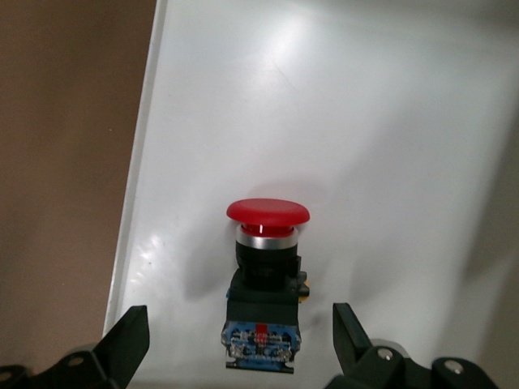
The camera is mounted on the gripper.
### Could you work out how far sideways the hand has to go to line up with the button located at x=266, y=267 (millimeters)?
Roughly 14 mm right.

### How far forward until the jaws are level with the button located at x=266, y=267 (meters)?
Estimated 0.025 m.

